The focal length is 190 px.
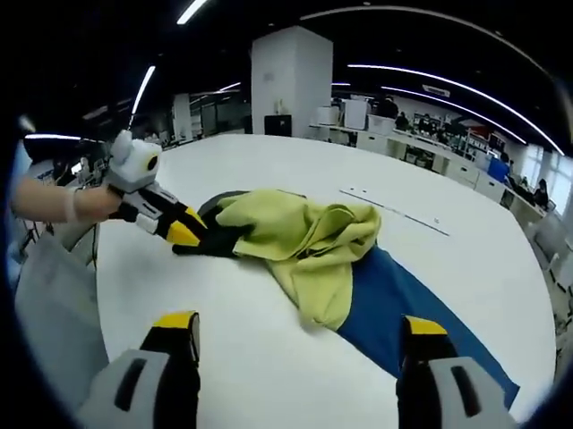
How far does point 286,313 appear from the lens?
0.194 meters

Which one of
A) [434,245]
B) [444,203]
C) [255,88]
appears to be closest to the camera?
[434,245]

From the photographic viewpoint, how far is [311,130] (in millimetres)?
2654

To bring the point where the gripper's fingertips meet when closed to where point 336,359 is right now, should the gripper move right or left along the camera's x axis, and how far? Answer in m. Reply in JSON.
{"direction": "right", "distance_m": 0.028}

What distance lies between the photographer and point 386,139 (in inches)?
71.42

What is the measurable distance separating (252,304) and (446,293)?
26.7 centimetres

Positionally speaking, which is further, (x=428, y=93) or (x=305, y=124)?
(x=428, y=93)

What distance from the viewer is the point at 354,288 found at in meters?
0.213

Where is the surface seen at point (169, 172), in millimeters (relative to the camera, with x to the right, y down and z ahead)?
(-545, -244, 661)

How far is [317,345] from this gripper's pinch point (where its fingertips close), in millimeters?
72

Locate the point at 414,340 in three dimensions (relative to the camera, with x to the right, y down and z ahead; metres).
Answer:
(0.058, 0.055, 0.067)

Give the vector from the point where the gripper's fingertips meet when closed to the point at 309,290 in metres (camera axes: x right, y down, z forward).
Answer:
(0.004, 0.013, 0.073)

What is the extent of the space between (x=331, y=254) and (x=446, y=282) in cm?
19.1

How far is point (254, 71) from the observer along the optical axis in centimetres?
237.5

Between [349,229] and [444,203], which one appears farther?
[444,203]

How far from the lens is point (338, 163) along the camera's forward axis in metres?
0.642

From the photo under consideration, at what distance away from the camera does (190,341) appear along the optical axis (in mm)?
68

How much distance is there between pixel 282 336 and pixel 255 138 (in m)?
1.213

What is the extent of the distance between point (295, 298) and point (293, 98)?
2.824m

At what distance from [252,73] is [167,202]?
11.473 ft

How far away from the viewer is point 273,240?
0.250 m

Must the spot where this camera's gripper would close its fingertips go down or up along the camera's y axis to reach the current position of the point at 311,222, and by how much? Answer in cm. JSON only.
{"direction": "up", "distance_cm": 6.3}

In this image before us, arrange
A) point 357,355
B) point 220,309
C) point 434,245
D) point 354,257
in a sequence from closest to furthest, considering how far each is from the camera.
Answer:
1. point 357,355
2. point 220,309
3. point 354,257
4. point 434,245

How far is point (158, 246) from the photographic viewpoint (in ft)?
0.923

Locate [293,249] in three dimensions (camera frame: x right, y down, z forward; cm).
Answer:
(-0.3, 2.7, 24.2)

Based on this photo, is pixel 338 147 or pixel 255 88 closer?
pixel 338 147

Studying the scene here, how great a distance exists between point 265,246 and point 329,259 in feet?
0.285
